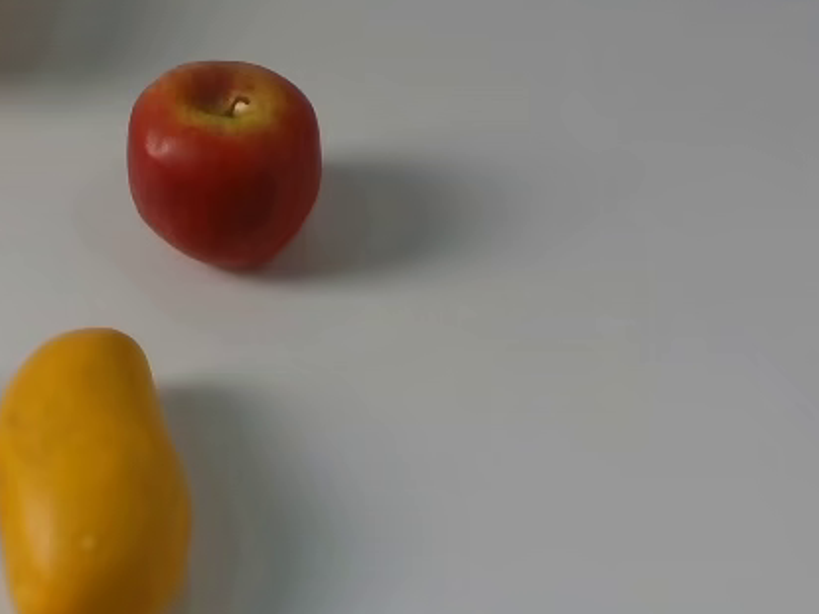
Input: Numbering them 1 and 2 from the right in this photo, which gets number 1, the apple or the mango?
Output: The apple
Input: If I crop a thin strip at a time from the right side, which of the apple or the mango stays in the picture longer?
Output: The mango
